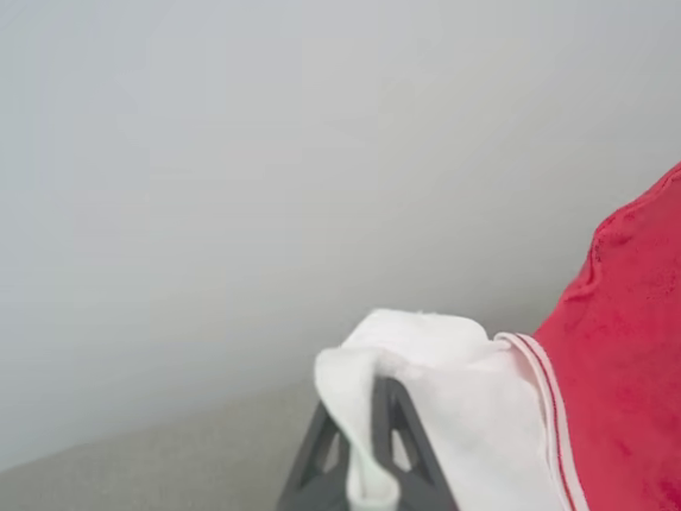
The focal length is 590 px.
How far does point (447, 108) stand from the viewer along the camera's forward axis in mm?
479

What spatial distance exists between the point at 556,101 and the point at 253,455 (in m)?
0.373

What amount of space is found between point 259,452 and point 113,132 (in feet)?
0.822

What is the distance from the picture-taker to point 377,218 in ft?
1.751

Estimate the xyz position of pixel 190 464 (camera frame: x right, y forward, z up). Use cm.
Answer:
(-10.4, 40.1, -14.4)

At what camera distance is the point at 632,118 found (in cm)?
52.2

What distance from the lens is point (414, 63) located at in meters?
0.447

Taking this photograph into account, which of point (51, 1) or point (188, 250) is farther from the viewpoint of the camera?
point (188, 250)

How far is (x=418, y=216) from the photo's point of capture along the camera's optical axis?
21.30 inches

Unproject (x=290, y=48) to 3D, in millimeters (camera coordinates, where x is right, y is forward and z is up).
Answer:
(-35, 420, 144)

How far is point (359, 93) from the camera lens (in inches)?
17.87

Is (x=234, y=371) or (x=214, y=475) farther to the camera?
(x=234, y=371)

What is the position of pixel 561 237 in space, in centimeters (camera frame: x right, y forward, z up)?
(22.6, 59.4, 1.9)

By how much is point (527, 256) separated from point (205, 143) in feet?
1.113

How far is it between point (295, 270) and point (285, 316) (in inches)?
2.27

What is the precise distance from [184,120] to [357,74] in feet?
0.428

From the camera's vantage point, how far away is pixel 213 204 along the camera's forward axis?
0.491 metres

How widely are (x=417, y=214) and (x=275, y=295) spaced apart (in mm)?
156

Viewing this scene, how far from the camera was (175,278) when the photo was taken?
530mm

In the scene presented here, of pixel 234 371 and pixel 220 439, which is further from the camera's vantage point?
pixel 234 371

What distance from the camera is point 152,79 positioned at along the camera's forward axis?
16.35 inches
